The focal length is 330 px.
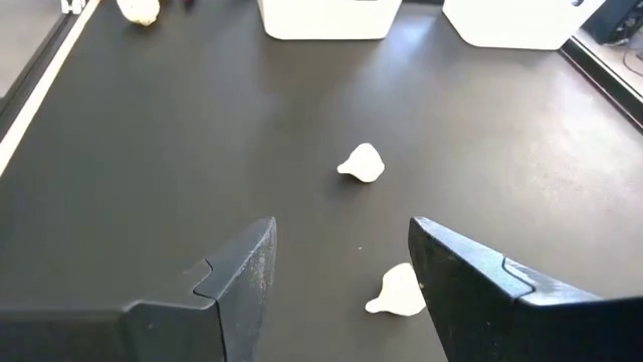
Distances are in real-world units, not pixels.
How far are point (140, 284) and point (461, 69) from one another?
466 millimetres

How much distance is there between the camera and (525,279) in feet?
0.214

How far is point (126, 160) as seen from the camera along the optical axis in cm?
29.2

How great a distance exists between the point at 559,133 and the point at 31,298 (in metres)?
0.543

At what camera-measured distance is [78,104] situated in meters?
0.327

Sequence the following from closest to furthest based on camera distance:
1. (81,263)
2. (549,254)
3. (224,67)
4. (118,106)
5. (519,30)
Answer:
(81,263)
(549,254)
(118,106)
(224,67)
(519,30)

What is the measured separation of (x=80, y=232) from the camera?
24.6 centimetres

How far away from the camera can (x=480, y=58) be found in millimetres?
494

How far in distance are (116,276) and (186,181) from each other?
92 mm

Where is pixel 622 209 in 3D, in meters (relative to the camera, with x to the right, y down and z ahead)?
(0.315, 0.029, 0.338)

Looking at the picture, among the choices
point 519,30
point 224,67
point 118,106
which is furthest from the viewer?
point 519,30

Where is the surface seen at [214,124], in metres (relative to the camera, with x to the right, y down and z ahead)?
(-0.108, -0.059, 0.334)

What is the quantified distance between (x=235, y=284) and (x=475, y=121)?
399 millimetres

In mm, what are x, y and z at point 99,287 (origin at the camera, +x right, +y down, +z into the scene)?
(-152, 73, 225)

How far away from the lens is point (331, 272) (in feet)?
0.835

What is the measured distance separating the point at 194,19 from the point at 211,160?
0.860 feet

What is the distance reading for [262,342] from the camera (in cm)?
21.8

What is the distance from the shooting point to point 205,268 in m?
0.073

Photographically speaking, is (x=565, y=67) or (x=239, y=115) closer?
(x=239, y=115)

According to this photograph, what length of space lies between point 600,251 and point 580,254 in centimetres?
2.4

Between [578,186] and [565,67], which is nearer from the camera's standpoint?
[578,186]

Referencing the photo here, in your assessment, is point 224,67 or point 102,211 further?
point 224,67

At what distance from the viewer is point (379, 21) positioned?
0.459 metres
